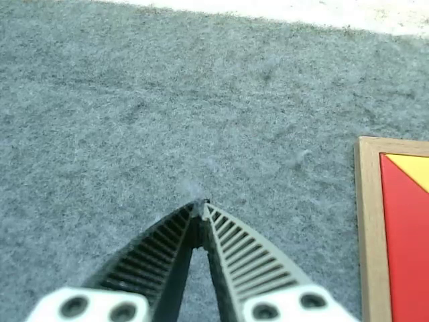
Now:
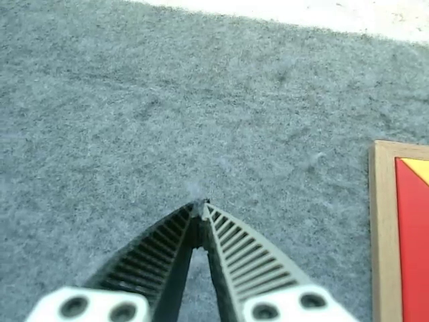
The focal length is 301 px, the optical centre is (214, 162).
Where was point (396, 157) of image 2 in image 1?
[380, 153]
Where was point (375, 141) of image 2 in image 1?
[360, 137]
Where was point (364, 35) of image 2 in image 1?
[347, 32]
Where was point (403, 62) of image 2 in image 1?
[386, 57]
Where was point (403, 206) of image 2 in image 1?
[389, 200]
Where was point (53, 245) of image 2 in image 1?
[42, 251]
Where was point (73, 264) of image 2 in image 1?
[62, 270]
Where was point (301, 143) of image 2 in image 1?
[288, 141]
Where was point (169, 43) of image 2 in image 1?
[154, 45]
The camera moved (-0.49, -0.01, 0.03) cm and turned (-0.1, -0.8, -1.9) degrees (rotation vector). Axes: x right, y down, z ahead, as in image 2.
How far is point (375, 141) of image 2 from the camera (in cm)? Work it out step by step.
Match in image 1: (360, 137)
Lens distortion: small
Without the rotation = (360, 137) rotated by (0.1, 0.8, 1.9) degrees = (366, 141)
Disparity in x = 366 - 375 = -9 px, too small to triangulate
Depth ≈ 17.1 cm
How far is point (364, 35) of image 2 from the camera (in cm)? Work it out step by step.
Match in image 1: (347, 32)
Lens distortion: small
Without the rotation = (347, 32) rotated by (0.1, 0.8, 1.9) degrees = (356, 35)
Disparity in x = 356 - 364 = -8 px, too small to triangulate
Depth ≈ 21.1 cm
